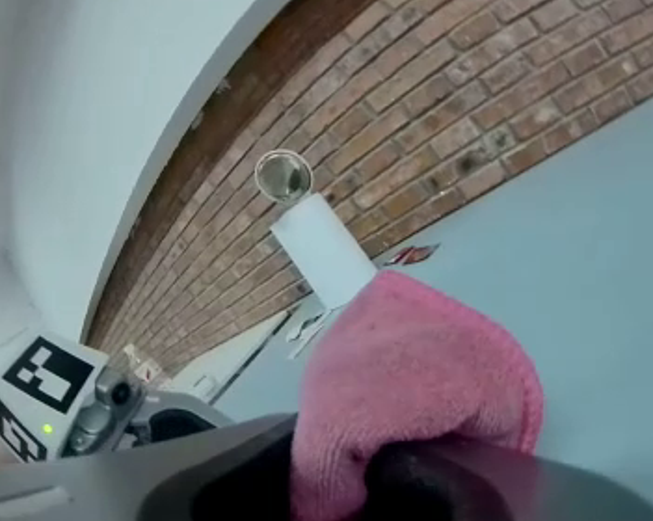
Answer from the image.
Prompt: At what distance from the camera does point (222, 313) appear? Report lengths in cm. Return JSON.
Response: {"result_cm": 114.4}

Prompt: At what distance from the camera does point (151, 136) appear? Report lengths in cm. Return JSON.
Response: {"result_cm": 75.8}

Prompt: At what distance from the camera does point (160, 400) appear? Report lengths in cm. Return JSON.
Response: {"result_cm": 19.8}

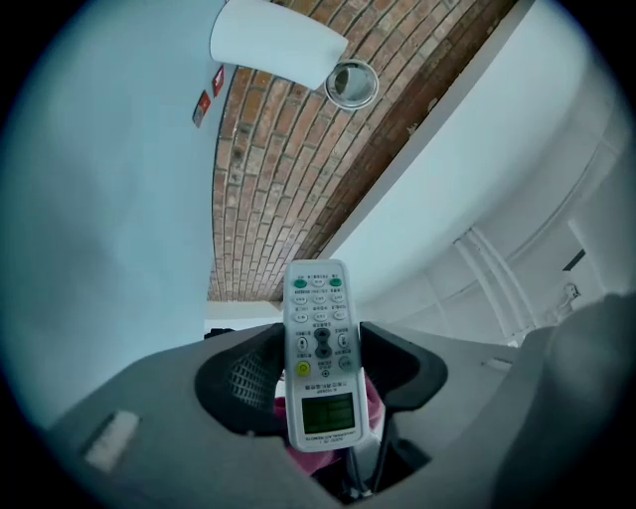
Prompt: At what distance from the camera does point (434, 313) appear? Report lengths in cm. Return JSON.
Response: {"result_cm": 170.8}

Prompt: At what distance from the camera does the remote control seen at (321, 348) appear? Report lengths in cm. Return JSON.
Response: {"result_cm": 8.0}

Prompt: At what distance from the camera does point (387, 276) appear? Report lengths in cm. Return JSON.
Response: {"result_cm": 158.5}

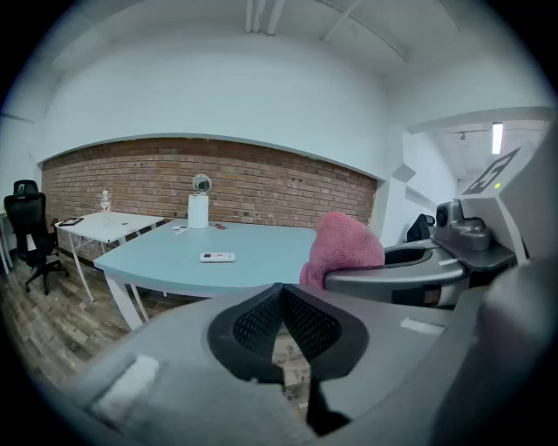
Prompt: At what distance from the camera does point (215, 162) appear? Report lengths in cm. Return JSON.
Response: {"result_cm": 94.9}

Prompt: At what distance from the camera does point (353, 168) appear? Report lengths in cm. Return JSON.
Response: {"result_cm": 116.8}

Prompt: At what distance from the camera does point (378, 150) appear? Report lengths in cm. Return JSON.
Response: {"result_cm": 118.6}

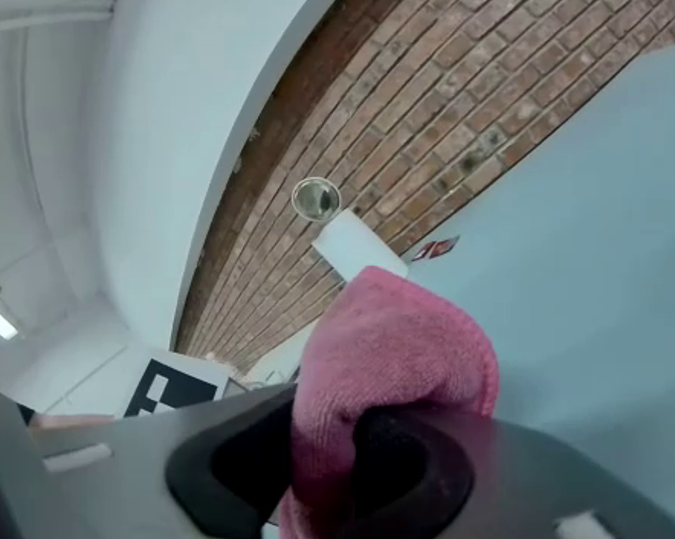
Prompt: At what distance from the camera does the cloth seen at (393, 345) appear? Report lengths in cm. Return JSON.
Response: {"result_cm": 8.1}

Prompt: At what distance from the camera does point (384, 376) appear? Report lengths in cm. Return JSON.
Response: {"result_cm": 7.4}

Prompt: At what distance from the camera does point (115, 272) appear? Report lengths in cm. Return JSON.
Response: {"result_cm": 193.2}

